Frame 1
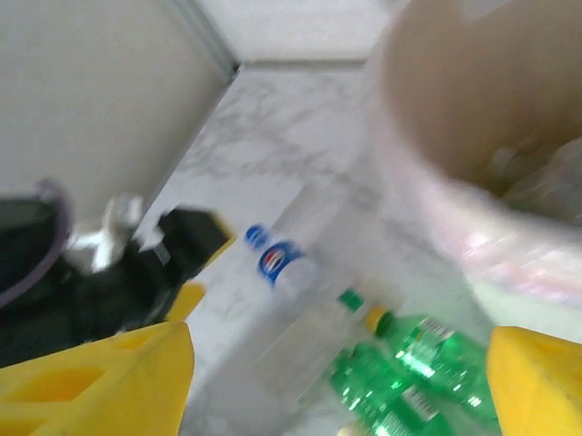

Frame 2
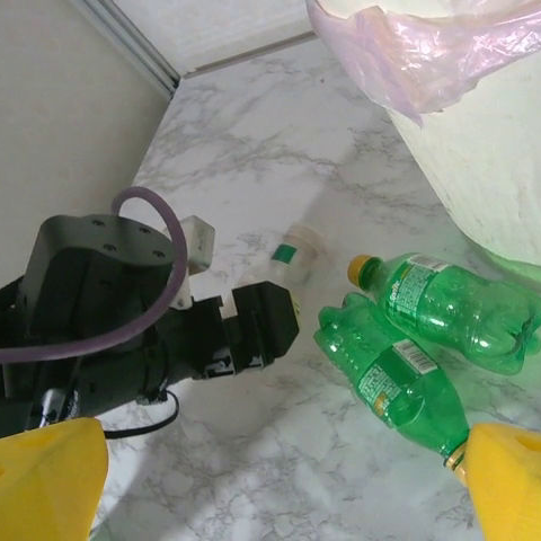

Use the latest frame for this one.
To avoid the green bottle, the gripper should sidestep left.
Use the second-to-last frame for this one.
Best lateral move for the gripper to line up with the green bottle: right.
